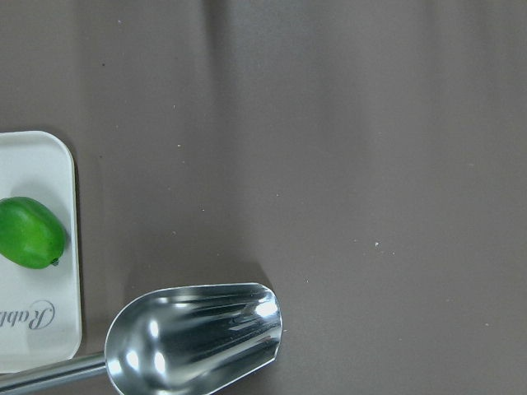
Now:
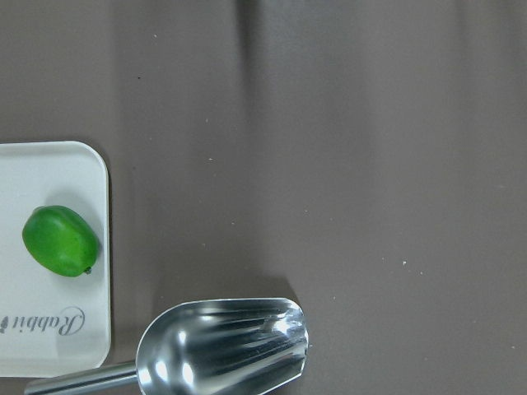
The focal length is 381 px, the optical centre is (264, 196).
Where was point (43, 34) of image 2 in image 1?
[3, 22]
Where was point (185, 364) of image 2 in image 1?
[157, 353]
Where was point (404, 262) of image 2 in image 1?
[377, 244]
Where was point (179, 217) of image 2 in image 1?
[148, 205]
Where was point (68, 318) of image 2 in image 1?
[38, 312]
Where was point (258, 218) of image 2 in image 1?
[229, 204]
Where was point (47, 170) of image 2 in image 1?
[11, 161]
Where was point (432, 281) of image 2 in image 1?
[405, 261]
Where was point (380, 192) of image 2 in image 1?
[351, 174]
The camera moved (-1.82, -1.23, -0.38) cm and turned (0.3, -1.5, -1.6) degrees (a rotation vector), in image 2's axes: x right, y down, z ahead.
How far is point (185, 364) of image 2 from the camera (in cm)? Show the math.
Same point in image 1: (157, 353)
Lens distortion: small
Corrected for the turn = (157, 353) rotated by (-0.3, 1.5, 1.6) degrees = (163, 351)
Shift in x = 163 - 185 = -22 px
Pixels from centre = 163 - 264 = -101 px
Depth = (focal length * move right - pixels from centre * move ahead) / shift = (381 * (-1.82) - (-101) * (-0.38)) / (-22) = (-693.42 - 38.38) / (-22) = -731.8 / (-22) = 33.3 cm
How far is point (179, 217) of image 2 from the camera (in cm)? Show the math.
Same point in image 1: (148, 205)
Lens distortion: small
Corrected for the turn = (148, 205) rotated by (-0.3, 1.5, 1.6) degrees = (159, 204)
Shift in x = 159 - 179 = -20 px
Pixels from centre = 159 - 264 = -105 px
Depth = (focal length * move right - pixels from centre * move ahead) / shift = (381 * (-1.82) - (-105) * (-0.38)) / (-20) = (-693.42 - 39.9) / (-20) = -733.32 / (-20) = 36.7 cm
